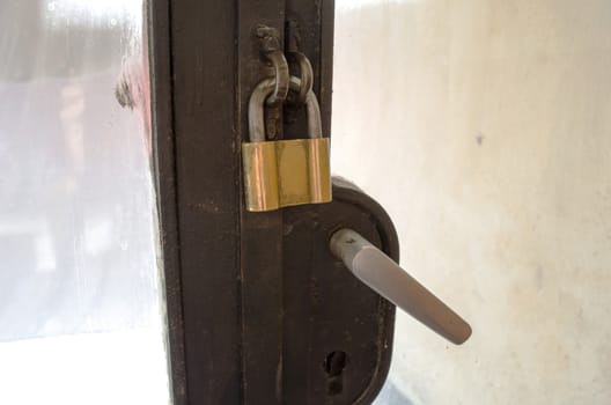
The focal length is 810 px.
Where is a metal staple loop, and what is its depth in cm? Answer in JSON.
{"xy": [279, 76], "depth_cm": 48.6}
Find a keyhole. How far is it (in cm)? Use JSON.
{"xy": [335, 370], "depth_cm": 58.2}
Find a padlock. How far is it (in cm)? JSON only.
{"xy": [285, 159], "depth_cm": 50.3}
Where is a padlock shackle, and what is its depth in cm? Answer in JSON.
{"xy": [260, 112], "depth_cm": 49.8}
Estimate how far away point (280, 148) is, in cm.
50.2
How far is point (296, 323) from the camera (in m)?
0.560
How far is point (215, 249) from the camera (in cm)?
52.7
